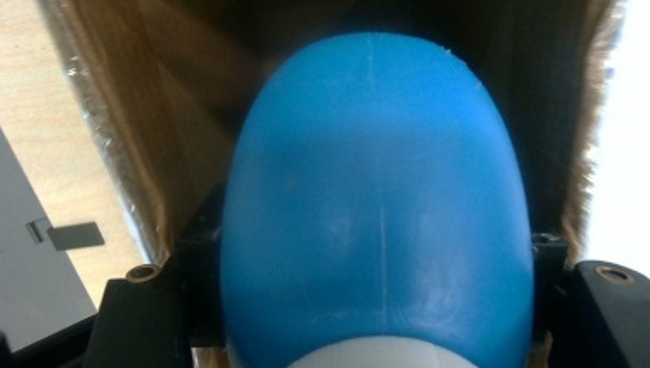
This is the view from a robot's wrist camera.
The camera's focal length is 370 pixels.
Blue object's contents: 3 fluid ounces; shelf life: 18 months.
[request] What depth would a depth sensor at the camera report for the spot at (11, 38)?
[reply] 0.242 m
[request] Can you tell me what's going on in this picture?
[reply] A rounded blue object with a pale section at the bottom edge fills the middle of the view, with black gripper parts on either side of it. Behind it is the dark inside of an open brown box with shiny clear tape along its edges. A pale wood-like surface and a grey area show on the left, and the right side is bright white.
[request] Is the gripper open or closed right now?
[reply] Open, around the rounded object
[request] I want to know how far the smooth blue bottle at pixel (376, 208) is from the camera.
[reply] 0.065 m
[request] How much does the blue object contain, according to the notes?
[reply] The notes say it contains 3 fluid ounces.
[request] How much distance lies between the smooth blue bottle at pixel (376, 208) and the spot at (574, 292), point to point?
[reply] 0.044 m
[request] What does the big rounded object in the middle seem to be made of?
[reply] Smooth plastic
